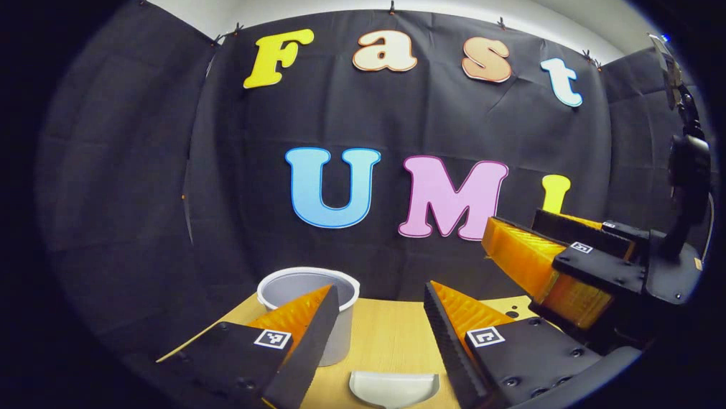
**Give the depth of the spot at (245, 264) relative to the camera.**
Maybe 883 millimeters.

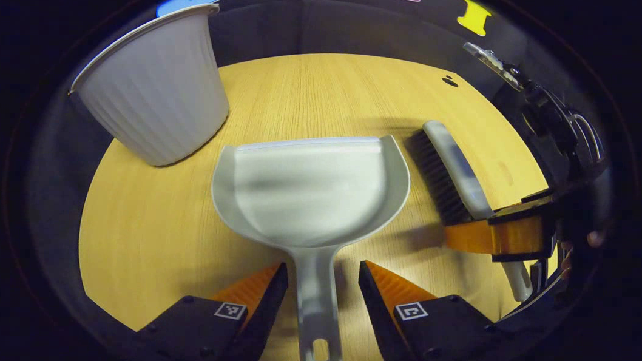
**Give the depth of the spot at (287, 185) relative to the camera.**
Maybe 198 millimeters.

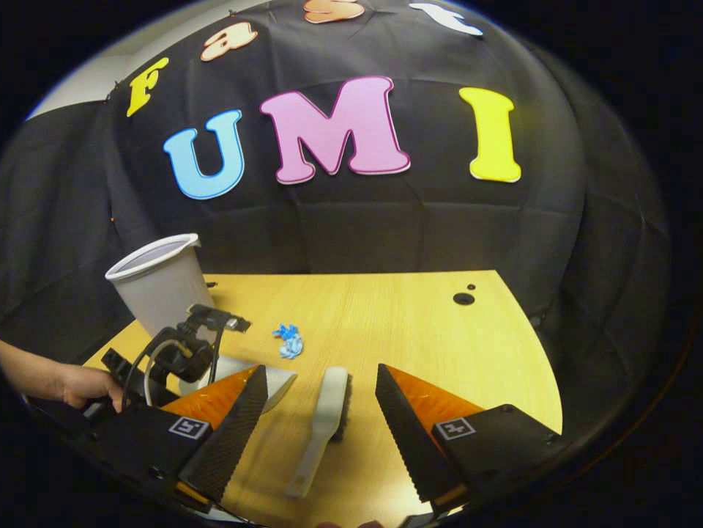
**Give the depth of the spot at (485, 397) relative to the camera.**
Maybe 264 millimeters.

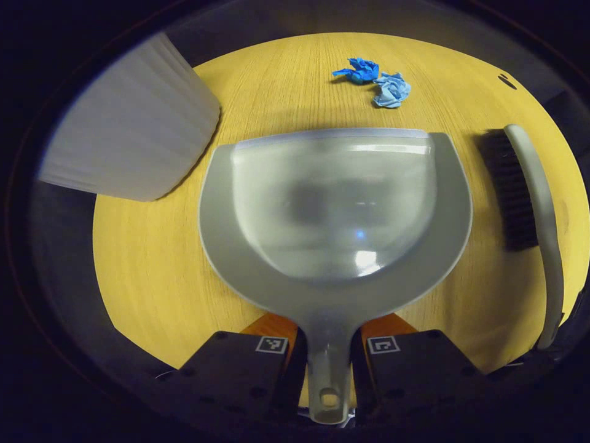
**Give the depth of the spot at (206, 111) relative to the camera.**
Maybe 166 millimeters.

